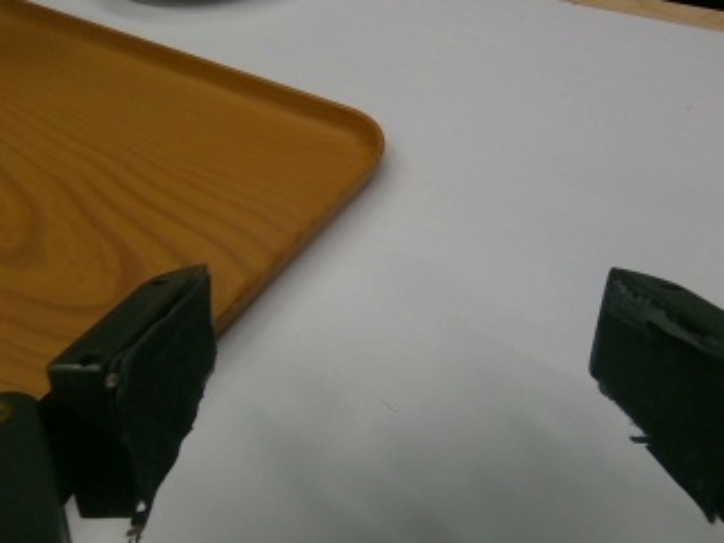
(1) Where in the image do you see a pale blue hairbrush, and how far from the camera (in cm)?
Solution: I can't tell, because I don't see any pale blue hairbrush.
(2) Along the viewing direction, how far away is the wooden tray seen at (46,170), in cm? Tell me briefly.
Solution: Roughly 23.5 cm.
